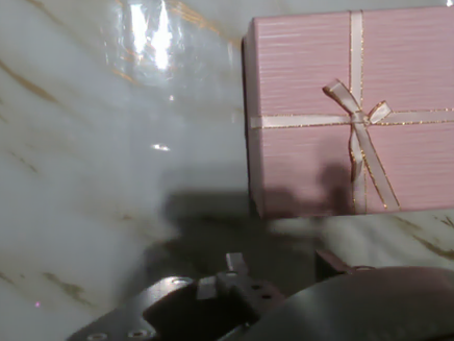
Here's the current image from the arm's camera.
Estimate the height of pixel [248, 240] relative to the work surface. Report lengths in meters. Approx. 0.000 m
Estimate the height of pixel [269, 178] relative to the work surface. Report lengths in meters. Approx. 0.075 m
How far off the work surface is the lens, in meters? Approx. 0.422 m
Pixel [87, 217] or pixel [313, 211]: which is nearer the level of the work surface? Pixel [87, 217]
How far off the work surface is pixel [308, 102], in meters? Approx. 0.075 m
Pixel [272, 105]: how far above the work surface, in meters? Approx. 0.074 m
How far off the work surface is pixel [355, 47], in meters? Approx. 0.079 m
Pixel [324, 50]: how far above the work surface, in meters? Approx. 0.078 m
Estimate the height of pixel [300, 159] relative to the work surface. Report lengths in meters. Approx. 0.075 m
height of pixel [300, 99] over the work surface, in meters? Approx. 0.075 m
